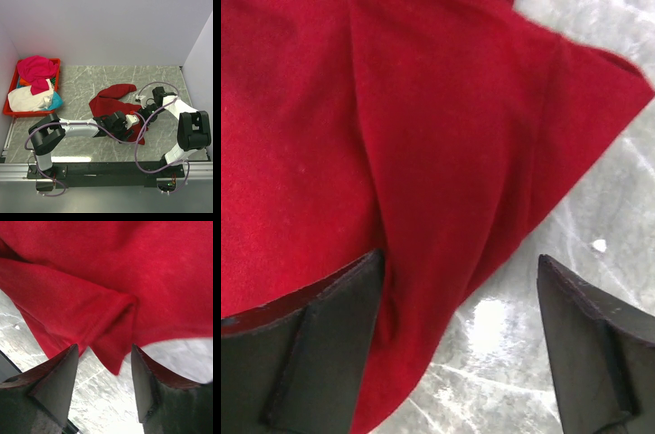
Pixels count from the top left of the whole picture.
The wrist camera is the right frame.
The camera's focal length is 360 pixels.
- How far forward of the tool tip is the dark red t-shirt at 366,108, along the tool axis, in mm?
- 41 millimeters along the approach axis.
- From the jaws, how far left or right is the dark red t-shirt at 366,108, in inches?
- Just about 1.5 inches left.
